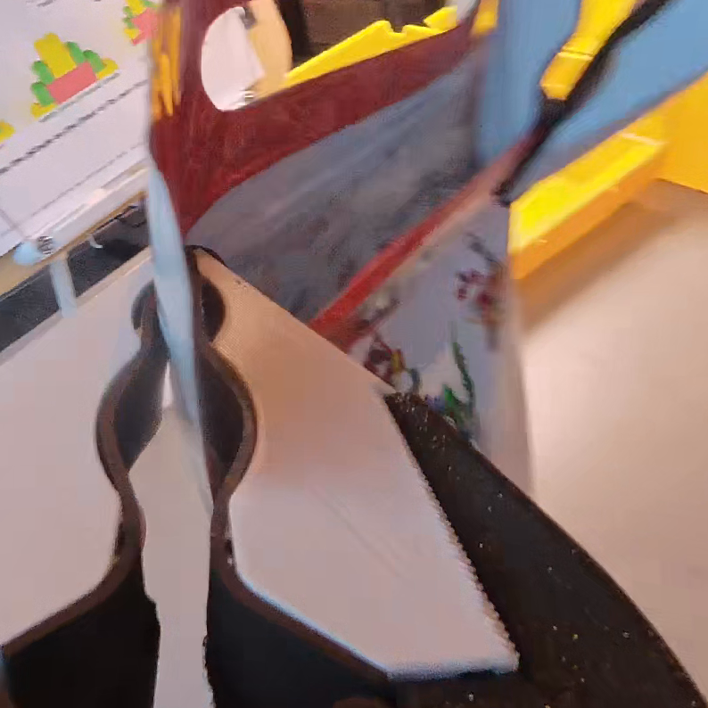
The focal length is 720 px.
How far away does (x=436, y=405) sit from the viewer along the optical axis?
228 mm

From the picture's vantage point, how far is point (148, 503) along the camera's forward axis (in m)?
0.469

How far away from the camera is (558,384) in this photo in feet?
1.656

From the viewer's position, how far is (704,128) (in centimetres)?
58.5

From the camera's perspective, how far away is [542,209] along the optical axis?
63.8cm

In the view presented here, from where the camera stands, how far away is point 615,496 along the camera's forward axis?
44.4cm
